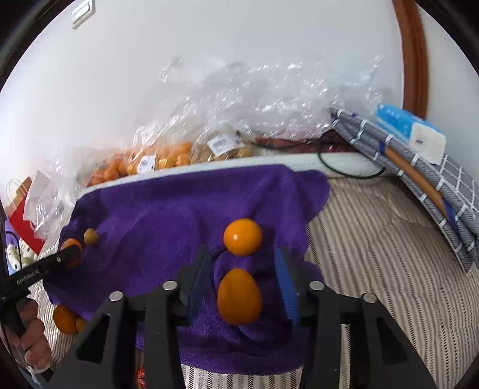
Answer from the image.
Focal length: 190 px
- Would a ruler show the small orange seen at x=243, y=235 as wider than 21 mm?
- yes
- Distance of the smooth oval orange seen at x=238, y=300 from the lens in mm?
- 106 mm
